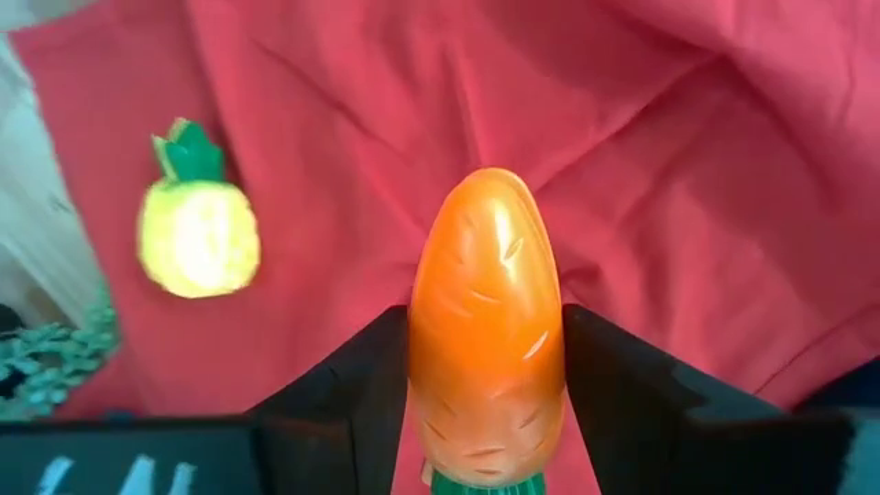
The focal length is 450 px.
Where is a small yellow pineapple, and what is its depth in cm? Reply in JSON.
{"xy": [197, 235], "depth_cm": 18.3}
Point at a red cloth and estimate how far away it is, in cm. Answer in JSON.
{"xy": [717, 150], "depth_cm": 16.7}
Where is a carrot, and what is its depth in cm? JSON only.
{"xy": [484, 323], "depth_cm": 8.7}
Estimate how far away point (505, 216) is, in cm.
8.7
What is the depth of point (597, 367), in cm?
8.3
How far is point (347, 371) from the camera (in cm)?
7.1
